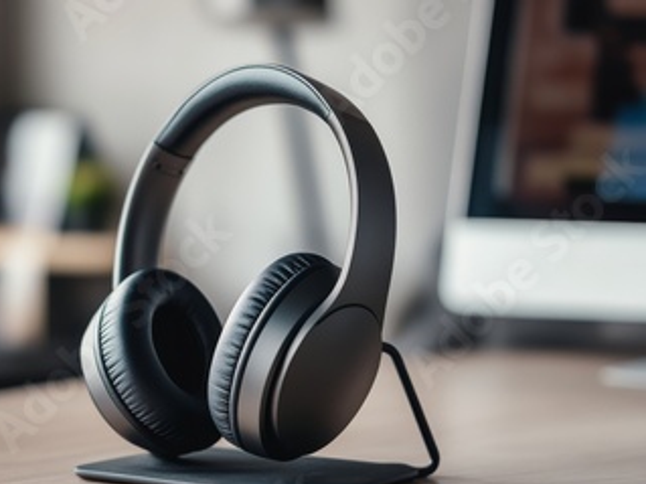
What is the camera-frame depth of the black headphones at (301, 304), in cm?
80.4
